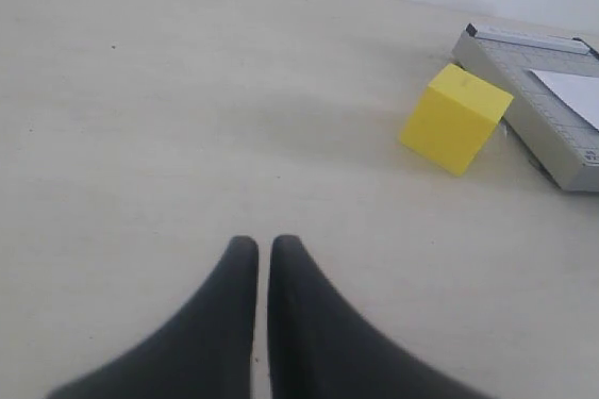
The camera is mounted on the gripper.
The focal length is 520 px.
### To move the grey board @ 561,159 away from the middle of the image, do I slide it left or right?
Right.

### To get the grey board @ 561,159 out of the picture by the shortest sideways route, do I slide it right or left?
Right.

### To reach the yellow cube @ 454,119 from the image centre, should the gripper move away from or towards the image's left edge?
Away from.

